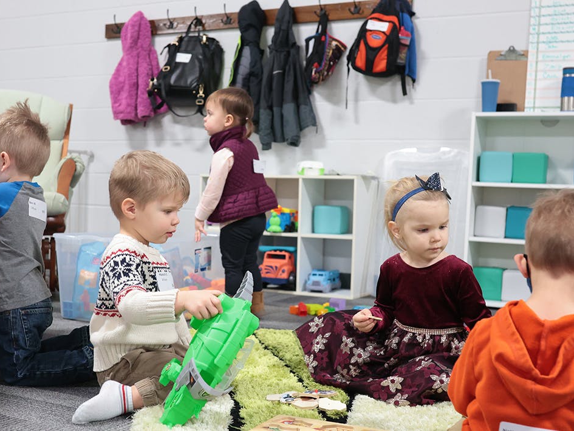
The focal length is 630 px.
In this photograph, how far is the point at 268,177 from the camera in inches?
157

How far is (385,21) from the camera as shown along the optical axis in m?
3.76

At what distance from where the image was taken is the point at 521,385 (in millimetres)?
1032

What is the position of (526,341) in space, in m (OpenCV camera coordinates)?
(0.39, 0.21, 1.05)

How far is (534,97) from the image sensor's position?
11.6 ft

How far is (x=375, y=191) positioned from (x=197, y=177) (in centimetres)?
130

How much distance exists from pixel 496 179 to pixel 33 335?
2.56 metres

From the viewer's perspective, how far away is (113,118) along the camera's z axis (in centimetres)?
480

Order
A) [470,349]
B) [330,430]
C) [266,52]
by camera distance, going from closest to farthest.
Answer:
[470,349] < [330,430] < [266,52]

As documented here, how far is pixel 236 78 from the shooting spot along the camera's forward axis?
4206 millimetres

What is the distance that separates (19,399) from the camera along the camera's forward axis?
1775 millimetres

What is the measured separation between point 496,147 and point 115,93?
266cm

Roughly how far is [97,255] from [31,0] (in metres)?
3.20

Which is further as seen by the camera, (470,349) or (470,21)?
(470,21)

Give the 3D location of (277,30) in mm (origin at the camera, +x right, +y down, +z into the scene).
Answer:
(-63, -1193, 4082)

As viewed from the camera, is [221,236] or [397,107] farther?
[397,107]

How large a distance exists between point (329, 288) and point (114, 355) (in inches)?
89.9

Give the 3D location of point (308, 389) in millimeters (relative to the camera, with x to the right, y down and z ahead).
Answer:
(65, 518, 1889)

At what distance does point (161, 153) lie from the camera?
4614mm

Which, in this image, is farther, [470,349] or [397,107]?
[397,107]

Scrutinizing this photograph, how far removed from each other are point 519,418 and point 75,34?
470 centimetres

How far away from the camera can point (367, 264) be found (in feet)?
13.0

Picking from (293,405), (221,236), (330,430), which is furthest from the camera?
(221,236)
